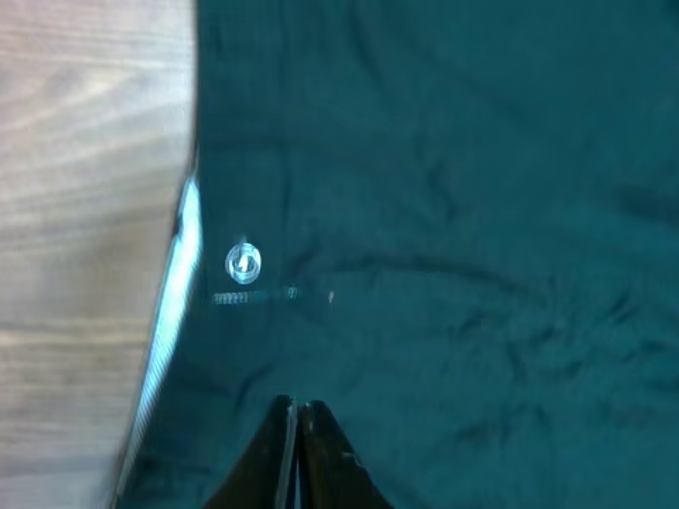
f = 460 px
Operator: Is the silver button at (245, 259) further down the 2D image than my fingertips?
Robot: No.
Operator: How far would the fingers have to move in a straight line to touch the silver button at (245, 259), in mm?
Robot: 152 mm in a straight line.
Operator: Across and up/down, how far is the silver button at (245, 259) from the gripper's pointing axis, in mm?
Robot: You'd move 30 mm to the left and 35 mm down.
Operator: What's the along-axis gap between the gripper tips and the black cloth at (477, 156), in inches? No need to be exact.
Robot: 7 in from the fingertips.
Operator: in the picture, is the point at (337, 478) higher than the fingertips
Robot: No.
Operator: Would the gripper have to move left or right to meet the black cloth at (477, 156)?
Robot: I'd say right.
